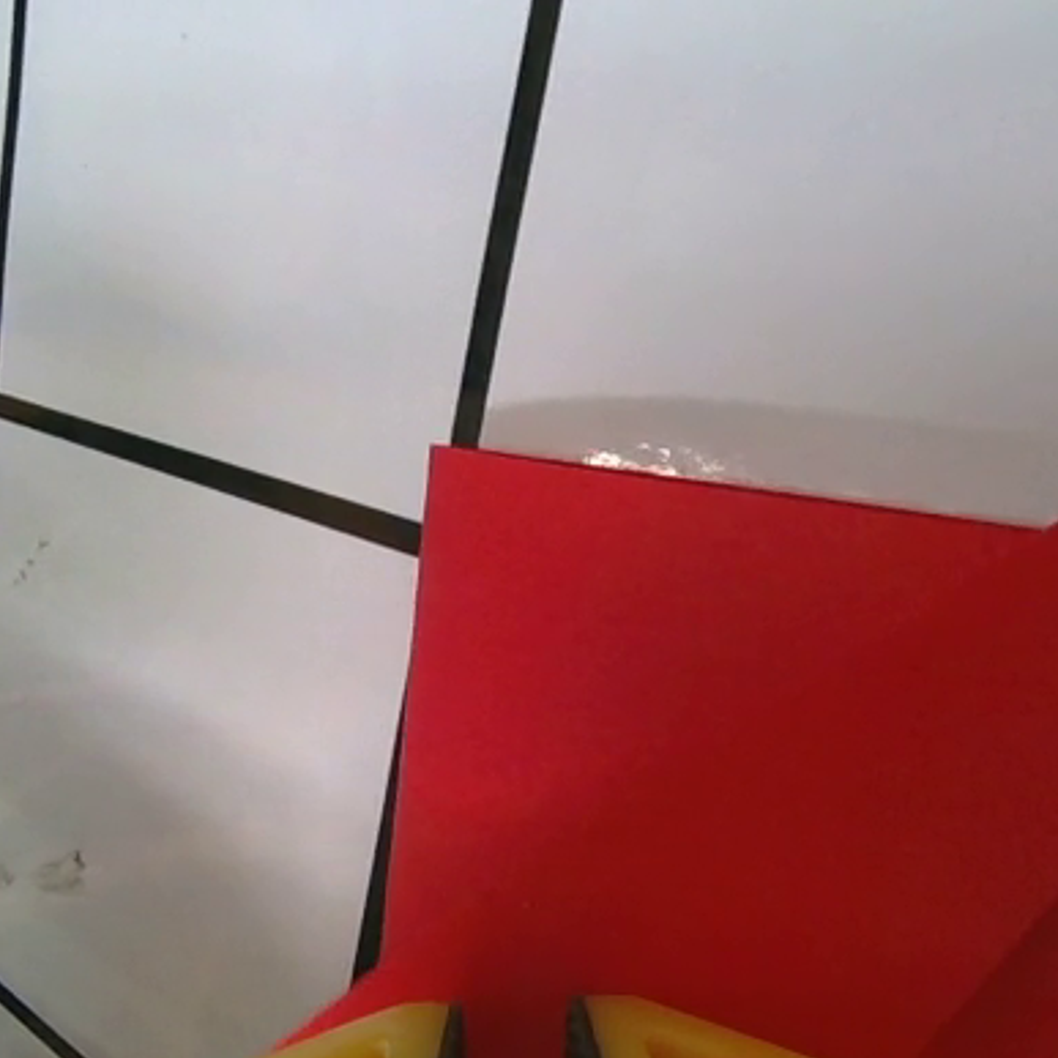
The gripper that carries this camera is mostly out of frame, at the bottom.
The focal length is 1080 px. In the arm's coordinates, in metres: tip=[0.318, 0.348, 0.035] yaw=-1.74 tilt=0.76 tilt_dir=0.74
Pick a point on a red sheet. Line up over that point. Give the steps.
Red sheet: pixel (769, 728)
Where the gripper would land: (619, 999)
Offset right in the image ≈ 0.017 m
Offset up in the image ≈ 0.027 m
Image right, in the arm's axes = (cos(yaw), sin(yaw)) = (cos(-1.74), sin(-1.74)) = (-0.168, -0.986)
Image up, in the arm's axes = (-sin(yaw), cos(yaw)) = (0.986, -0.168)
Move = offset right × image right + offset up × image up = 0.017 × (-0.168, -0.986) + 0.027 × (0.986, -0.168) = (0.024, -0.021) m
New position = tip + move = (0.318, 0.348) + (0.024, -0.021) = (0.342, 0.327) m
Distance to move = √(0.024² + (-0.021)²) = 0.032 m
Lined up to begin with (within 0.02 m)? 0.032 ≥ 0.02, so no
